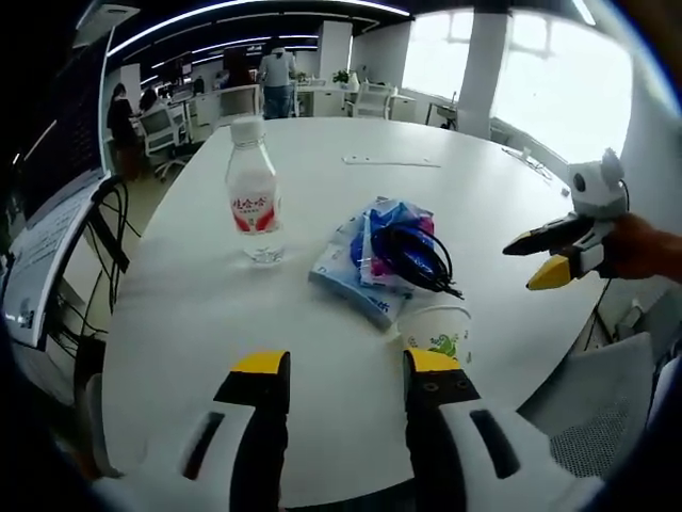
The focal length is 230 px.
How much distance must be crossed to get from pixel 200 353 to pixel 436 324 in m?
0.228

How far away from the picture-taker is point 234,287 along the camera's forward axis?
24.2 centimetres

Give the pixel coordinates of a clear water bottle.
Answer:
(254, 197)

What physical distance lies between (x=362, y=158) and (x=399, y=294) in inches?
16.59

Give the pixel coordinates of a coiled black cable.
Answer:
(418, 256)

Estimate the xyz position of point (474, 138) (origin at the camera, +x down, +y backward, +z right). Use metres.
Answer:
(-0.758, -1.157, 0.828)

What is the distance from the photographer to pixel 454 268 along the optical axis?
0.984ft

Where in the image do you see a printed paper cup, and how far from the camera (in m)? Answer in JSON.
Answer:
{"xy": [437, 333], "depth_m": 0.164}

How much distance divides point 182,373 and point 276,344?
0.111 m

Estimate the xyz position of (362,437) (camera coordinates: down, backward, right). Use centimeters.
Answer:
(15.7, -14.5, 1.3)

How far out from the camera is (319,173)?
1.525 feet

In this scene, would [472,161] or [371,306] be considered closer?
[371,306]

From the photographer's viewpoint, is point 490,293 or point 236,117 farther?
point 236,117

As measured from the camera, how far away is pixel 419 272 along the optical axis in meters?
0.227

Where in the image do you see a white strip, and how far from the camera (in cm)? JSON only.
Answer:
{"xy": [392, 161], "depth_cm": 55.9}

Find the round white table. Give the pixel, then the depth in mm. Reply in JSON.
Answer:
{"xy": [213, 320], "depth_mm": 207}

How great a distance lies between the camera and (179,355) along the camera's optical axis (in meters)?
0.170

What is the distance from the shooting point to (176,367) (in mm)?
160

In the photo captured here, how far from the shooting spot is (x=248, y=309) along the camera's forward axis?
0.225 meters

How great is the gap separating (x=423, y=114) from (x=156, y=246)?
161.88 inches

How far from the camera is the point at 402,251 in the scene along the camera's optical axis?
0.793 ft

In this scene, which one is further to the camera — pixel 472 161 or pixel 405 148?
pixel 472 161
